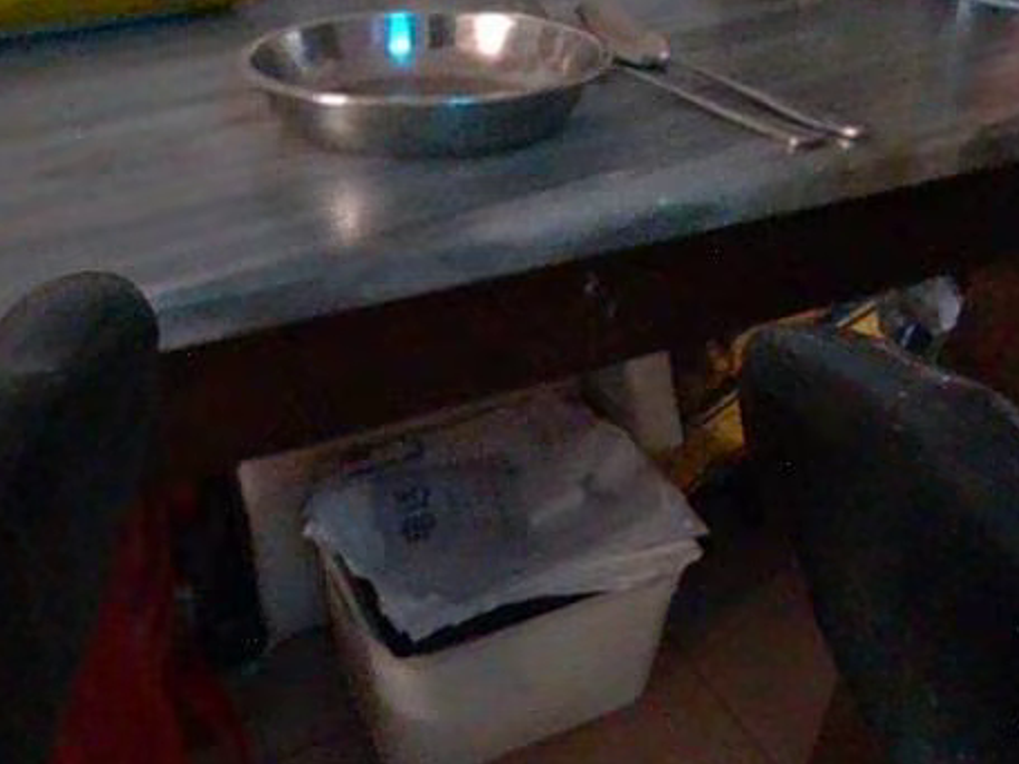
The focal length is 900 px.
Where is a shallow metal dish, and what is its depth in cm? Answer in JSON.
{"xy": [407, 81], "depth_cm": 41.5}
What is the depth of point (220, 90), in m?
0.437
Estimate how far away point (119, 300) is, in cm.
9.1
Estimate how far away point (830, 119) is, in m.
0.379
